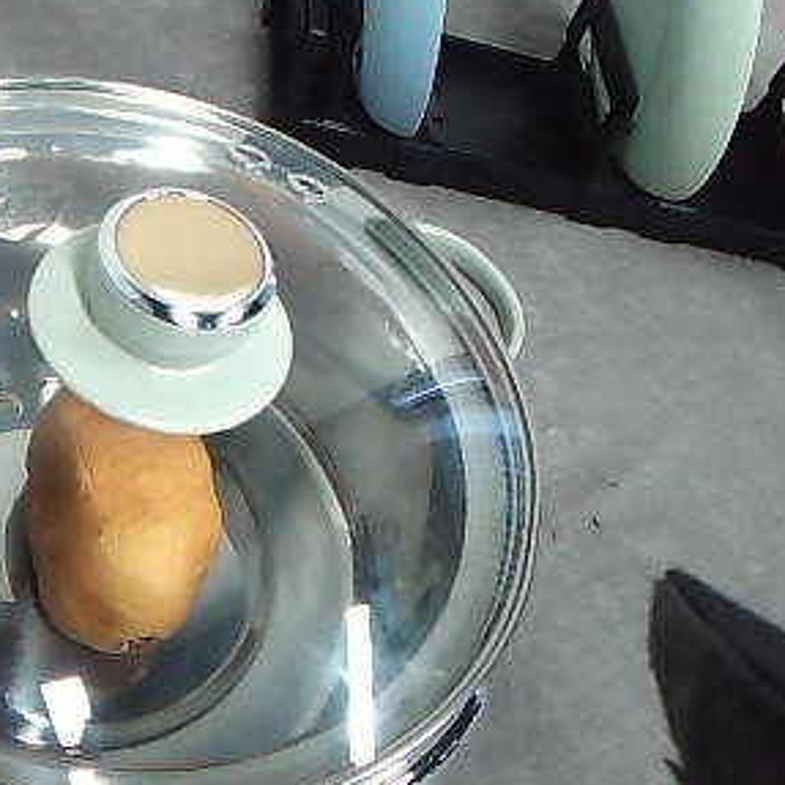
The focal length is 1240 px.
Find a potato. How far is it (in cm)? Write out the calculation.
Location: (124, 512)
Opposite edges: (27, 501), (210, 567)
Apparent size = sqrt((210 - 27)^2 + (567 - 501)^2) = 195 px
Physical size ≈ 6.1 cm
Distance from the camera = focal length * physical size / apparent size = 1240 * 6.1 / 195 = 38.8 cm
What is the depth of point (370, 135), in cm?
65.0
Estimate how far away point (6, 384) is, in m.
0.452
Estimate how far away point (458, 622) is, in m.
0.347
